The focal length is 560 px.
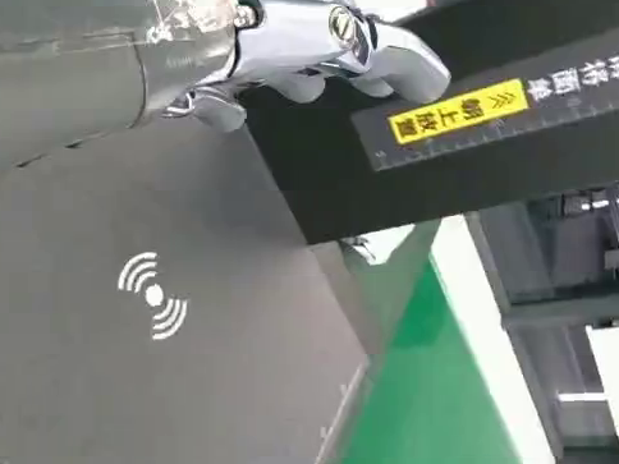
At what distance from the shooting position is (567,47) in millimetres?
329

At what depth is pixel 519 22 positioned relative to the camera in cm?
33.1

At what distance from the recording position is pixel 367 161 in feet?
1.364

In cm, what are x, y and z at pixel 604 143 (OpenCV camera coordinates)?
(18.5, -5.5, 34.7)

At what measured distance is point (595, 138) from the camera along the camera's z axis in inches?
13.68

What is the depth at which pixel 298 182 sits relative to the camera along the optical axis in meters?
0.441

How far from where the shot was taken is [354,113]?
40.0 cm

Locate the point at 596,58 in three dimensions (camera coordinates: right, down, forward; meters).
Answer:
(0.168, -0.102, 0.325)

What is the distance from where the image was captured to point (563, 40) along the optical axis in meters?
0.328

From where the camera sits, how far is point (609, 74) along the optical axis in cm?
32.7

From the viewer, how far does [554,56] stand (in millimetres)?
333
